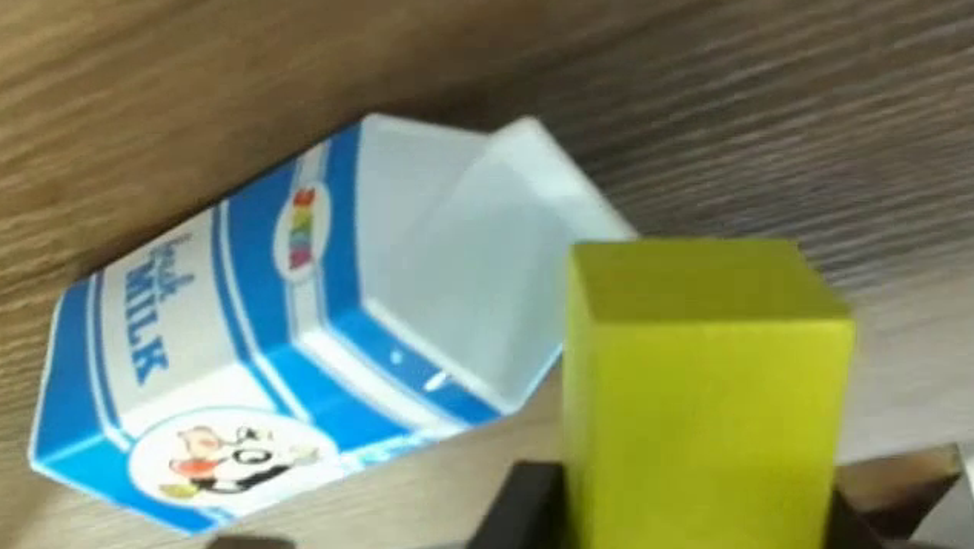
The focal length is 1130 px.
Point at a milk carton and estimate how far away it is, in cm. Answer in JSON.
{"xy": [278, 343], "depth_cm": 16.7}
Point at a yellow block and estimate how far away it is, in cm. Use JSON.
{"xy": [708, 466], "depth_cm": 13.5}
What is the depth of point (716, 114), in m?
0.182
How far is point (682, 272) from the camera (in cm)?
14.2
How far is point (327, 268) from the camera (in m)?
0.166
